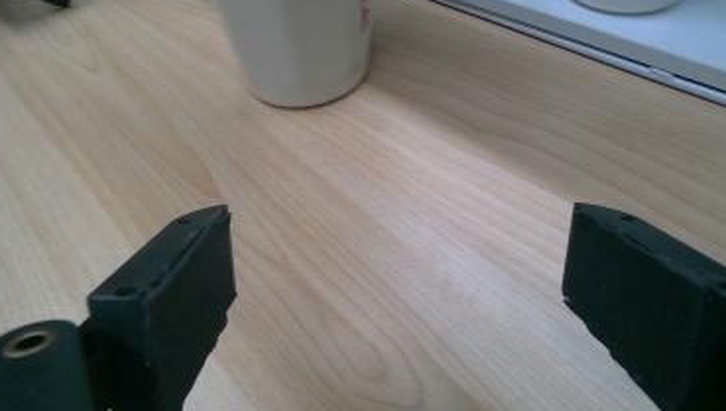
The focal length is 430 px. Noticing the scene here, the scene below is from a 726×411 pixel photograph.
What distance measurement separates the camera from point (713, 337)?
64mm

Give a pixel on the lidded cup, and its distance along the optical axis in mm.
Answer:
(290, 26), 182 mm

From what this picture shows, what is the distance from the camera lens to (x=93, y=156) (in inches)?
8.34

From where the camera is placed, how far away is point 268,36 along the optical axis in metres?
0.188

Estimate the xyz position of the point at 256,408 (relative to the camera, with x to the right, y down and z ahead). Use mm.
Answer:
(-33, 63, 134)

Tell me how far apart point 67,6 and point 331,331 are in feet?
1.101

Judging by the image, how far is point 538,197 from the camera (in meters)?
0.176

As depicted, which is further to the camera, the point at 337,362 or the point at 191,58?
the point at 191,58

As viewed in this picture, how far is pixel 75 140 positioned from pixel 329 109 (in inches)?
5.27

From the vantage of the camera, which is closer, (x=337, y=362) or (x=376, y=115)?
(x=337, y=362)

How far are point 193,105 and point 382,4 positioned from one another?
14.2 centimetres

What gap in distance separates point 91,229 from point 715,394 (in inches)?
8.20

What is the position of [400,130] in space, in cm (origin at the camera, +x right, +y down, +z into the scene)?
(1.8, -3.6, 20.7)

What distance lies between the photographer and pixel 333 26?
7.46 inches

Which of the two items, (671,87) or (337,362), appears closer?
(337,362)

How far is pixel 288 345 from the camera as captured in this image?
0.146 metres

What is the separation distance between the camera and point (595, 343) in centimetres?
13.9

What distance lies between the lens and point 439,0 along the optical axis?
275mm
